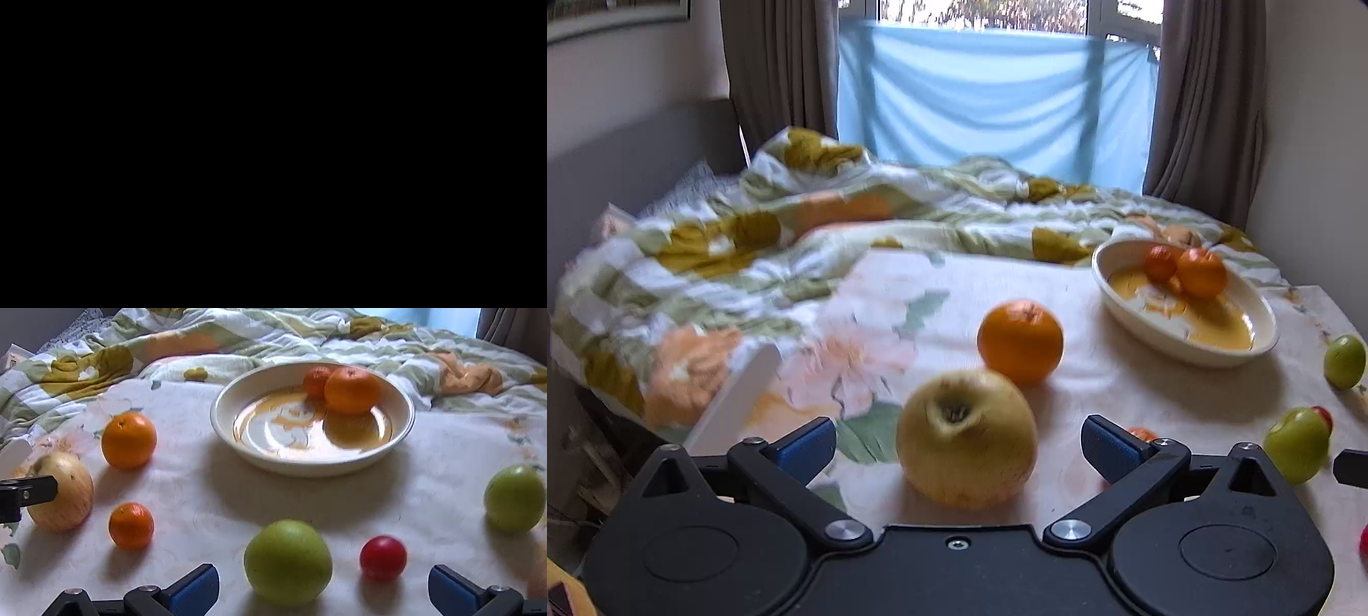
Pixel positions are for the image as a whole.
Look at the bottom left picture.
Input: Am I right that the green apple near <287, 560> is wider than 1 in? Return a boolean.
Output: true
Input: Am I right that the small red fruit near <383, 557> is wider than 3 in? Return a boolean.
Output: false
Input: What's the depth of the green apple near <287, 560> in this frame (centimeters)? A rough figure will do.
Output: About 18 cm.
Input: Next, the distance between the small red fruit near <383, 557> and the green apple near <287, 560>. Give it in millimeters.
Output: Around 64 mm, point to point.
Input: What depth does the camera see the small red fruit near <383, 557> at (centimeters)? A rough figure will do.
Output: Depth: 21 cm.
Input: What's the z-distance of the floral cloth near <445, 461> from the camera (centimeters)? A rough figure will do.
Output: 31 cm, roughly.
